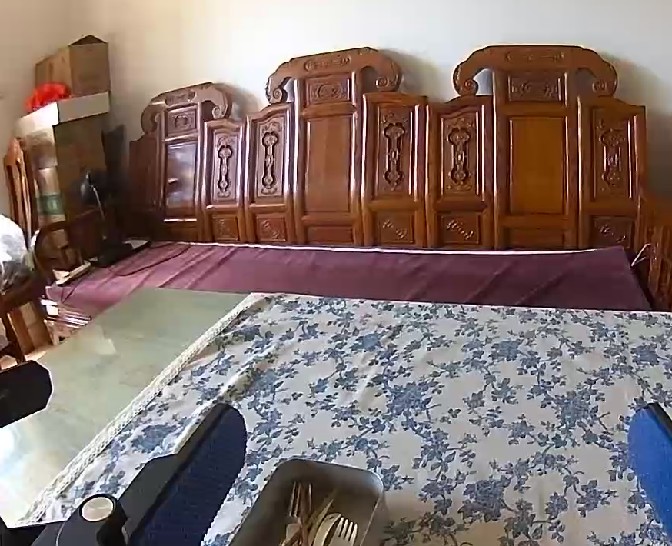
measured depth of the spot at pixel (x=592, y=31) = 119.2 centimeters
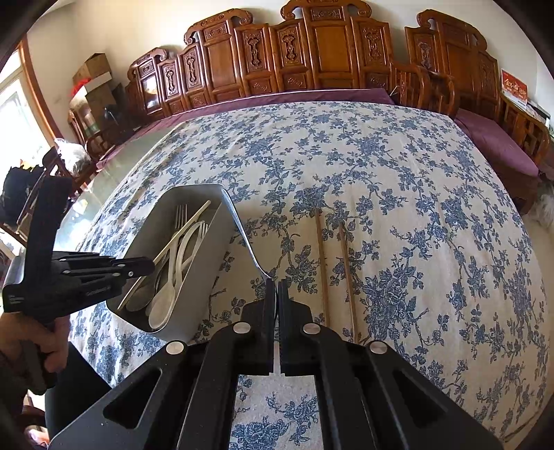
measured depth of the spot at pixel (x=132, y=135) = 136.0 centimeters
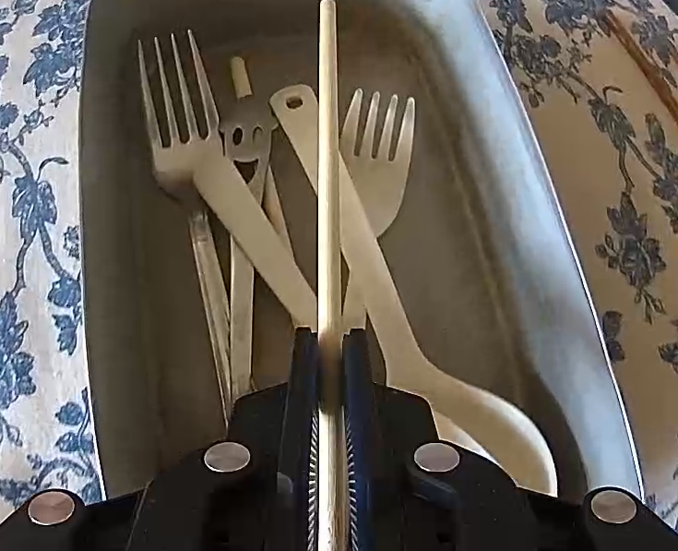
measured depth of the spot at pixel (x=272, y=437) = 9.3 centimeters
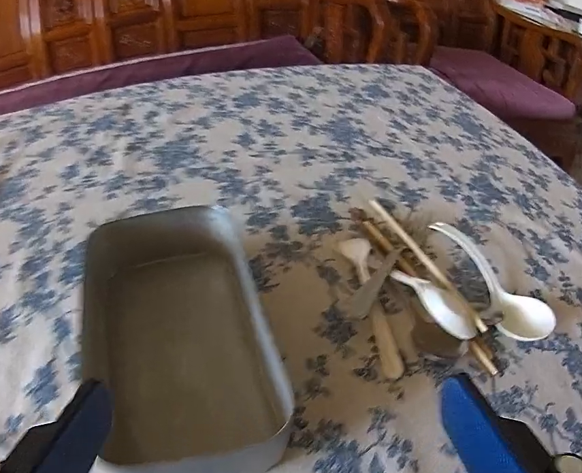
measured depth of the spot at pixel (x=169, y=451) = 23.7 centimeters
